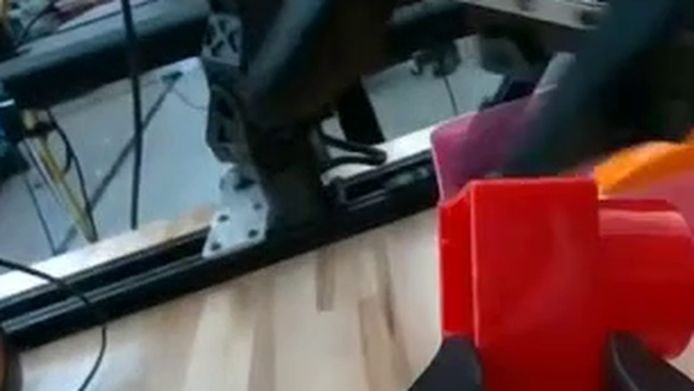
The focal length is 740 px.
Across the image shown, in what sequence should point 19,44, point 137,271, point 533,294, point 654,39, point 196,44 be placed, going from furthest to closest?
point 19,44 → point 196,44 → point 137,271 → point 654,39 → point 533,294

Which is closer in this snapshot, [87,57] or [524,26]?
[524,26]

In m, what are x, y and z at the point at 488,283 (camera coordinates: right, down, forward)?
(0.018, 0.011, 0.093)

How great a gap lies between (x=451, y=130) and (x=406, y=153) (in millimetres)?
118

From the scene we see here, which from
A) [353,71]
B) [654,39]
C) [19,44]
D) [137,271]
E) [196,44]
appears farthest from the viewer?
[19,44]

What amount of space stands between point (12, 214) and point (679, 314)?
4.20 meters

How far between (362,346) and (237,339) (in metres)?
0.10

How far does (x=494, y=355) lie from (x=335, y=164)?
52.8cm

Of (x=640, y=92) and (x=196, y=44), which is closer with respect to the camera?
(x=640, y=92)

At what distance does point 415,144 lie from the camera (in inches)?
25.50

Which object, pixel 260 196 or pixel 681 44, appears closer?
pixel 681 44

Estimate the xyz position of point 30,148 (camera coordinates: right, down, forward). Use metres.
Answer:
(-0.468, -0.068, 1.210)

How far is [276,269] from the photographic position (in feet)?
1.87

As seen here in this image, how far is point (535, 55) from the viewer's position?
24.5cm

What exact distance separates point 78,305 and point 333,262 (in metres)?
0.20

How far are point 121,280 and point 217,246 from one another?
81mm

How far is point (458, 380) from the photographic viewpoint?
8.7cm

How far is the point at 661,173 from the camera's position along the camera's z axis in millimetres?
362

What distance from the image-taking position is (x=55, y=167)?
4.144ft

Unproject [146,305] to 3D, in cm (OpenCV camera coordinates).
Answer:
(-14.8, 8.4, 58.8)

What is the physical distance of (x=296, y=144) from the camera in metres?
0.57

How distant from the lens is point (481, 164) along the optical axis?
1.709 feet

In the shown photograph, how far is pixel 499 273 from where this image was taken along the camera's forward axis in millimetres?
93
